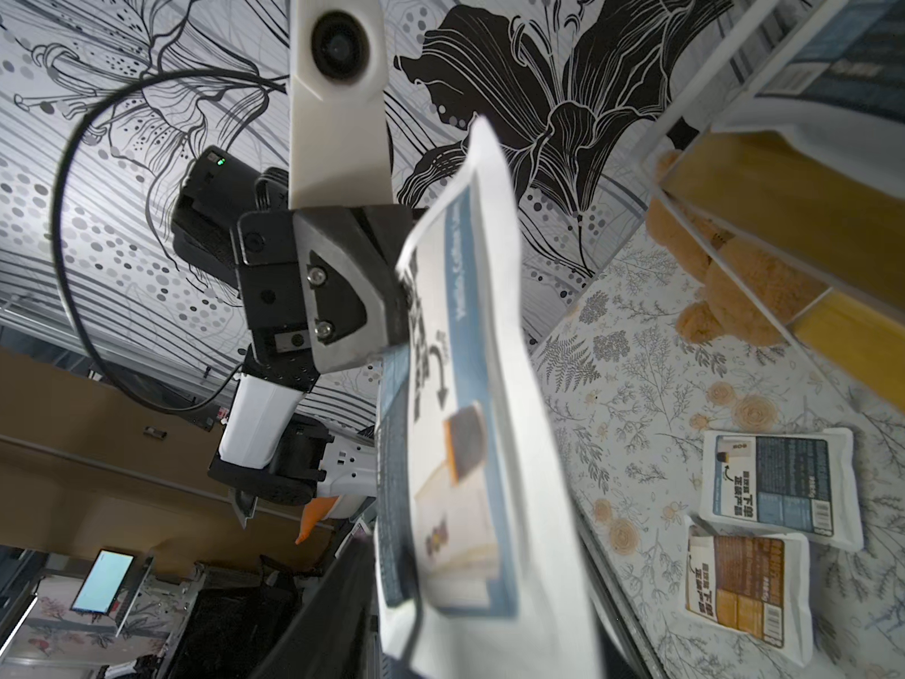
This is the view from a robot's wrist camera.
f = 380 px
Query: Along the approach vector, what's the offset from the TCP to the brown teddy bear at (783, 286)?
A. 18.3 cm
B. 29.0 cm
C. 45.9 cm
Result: B.
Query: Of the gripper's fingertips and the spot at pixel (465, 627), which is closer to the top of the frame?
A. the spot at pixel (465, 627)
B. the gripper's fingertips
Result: B.
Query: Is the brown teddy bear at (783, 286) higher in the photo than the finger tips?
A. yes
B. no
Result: A.
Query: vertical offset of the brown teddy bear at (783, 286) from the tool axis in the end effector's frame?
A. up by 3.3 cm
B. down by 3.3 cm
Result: B.
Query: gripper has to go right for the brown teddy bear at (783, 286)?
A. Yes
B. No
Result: A.
